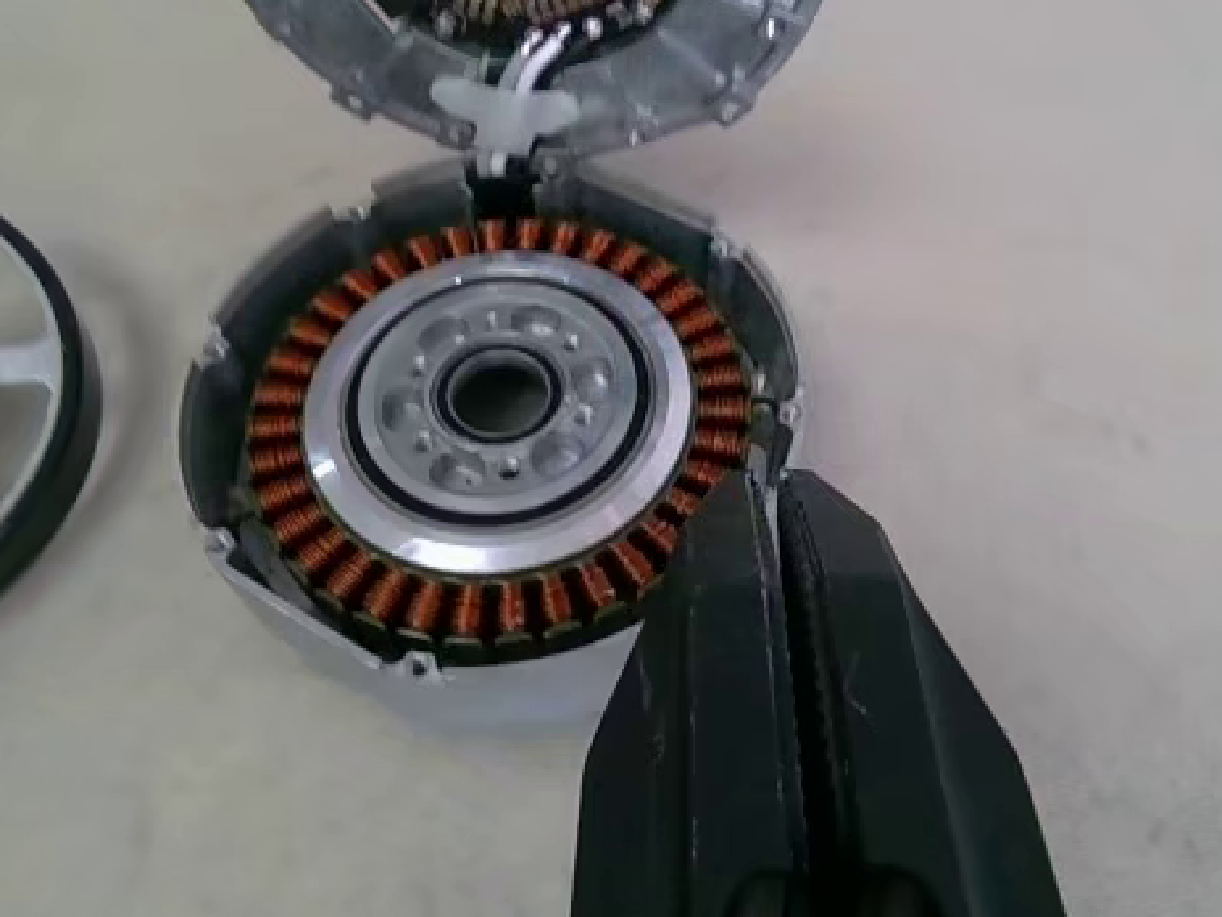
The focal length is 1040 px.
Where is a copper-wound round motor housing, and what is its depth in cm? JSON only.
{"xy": [464, 562], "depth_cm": 13.9}
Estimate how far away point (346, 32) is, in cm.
15.9
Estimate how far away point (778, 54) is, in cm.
15.5
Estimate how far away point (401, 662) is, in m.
0.130
